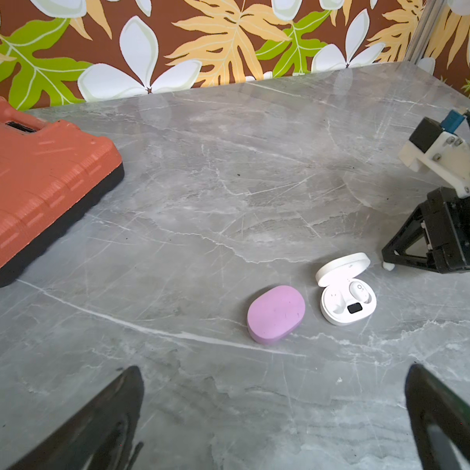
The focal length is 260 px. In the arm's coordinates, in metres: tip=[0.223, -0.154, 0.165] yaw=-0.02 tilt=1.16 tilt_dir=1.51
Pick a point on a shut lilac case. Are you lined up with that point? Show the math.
Shut lilac case: pixel (275, 313)
Going straight down, the gripper lands at: (250, 432)
Gap right in the image ≈ 0.019 m
Gap up in the image ≈ 0.082 m
Image right, in the arm's axes = (cos(yaw), sin(yaw)) = (cos(-0.02), sin(-0.02)) = (1.000, -0.020)
Image up, in the arm's axes = (-sin(yaw), cos(yaw)) = (0.020, 1.000)
Move = gap right * image right + gap up * image up = 0.019 * (1.000, -0.020) + 0.082 * (0.020, 1.000) = (0.021, 0.082) m
New position = tip + move = (0.223, -0.154) + (0.021, 0.082) = (0.244, -0.072) m
Distance to move = sqrt(0.021^2 + 0.082^2) = 0.085 m
Lined up (within 0.02 m)? 0.085 >= 0.02, so no
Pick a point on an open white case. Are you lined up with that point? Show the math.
Open white case: pixel (346, 300)
Going straight down, the gripper lands at: (250, 432)
Gap right in the image ≈ 0.093 m
Gap up in the image ≈ 0.101 m
Image right, in the arm's axes = (cos(yaw), sin(yaw)) = (cos(-0.02), sin(-0.02)) = (1.000, -0.020)
Image up, in the arm's axes = (-sin(yaw), cos(yaw)) = (0.020, 1.000)
Move = gap right * image right + gap up * image up = 0.093 * (1.000, -0.020) + 0.101 * (0.020, 1.000) = (0.095, 0.099) m
New position = tip + move = (0.223, -0.154) + (0.095, 0.099) = (0.318, -0.055) m
Distance to move = sqrt(0.095^2 + 0.099^2) = 0.137 m
Lined up (within 0.02 m)? 0.137 >= 0.02, so no
